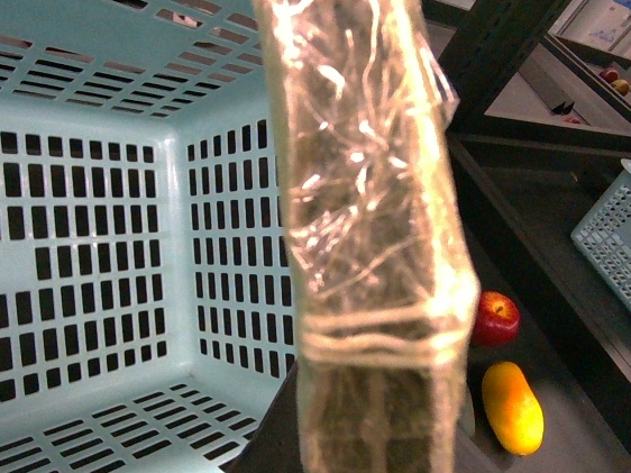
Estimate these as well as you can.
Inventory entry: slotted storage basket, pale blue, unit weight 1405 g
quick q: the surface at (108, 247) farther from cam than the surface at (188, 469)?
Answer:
Yep.
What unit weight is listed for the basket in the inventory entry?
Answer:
1405 g
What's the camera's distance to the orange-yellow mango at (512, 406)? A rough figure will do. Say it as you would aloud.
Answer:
Fifty-nine centimetres.
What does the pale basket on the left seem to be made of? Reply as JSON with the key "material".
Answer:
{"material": "plastic"}
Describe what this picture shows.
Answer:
A close-up view past a gripper part covered in shiny, clear wrapping shows a pale slotted basket on the left, with a red fruit and an orange-yellow fruit lying on a dark surface to the right.
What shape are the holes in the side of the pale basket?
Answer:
Rectangular, with rounded corners
